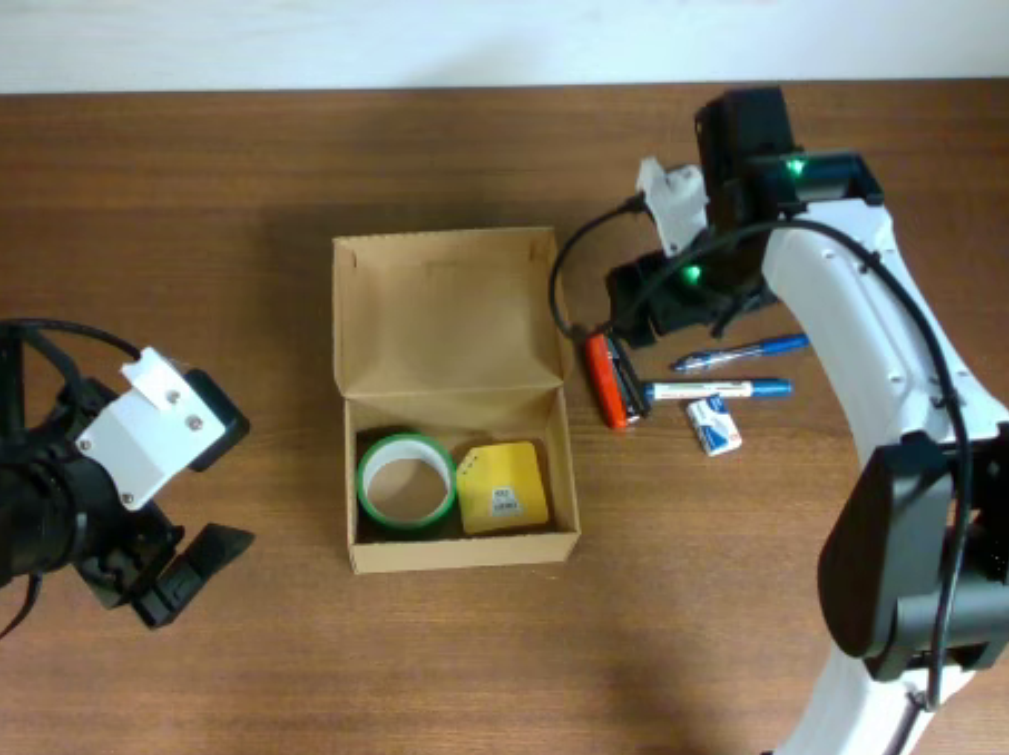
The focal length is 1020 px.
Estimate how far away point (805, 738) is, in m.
0.651
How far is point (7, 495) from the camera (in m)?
0.482
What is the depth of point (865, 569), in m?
0.506
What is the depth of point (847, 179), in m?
0.616
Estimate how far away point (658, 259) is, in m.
0.793
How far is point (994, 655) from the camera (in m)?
0.524
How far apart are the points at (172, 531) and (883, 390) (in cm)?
37.4
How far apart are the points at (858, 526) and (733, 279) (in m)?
0.260
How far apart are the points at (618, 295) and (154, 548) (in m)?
0.430
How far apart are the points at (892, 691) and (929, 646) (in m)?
0.049
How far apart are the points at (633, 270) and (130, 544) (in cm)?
44.9
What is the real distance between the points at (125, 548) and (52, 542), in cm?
5.3
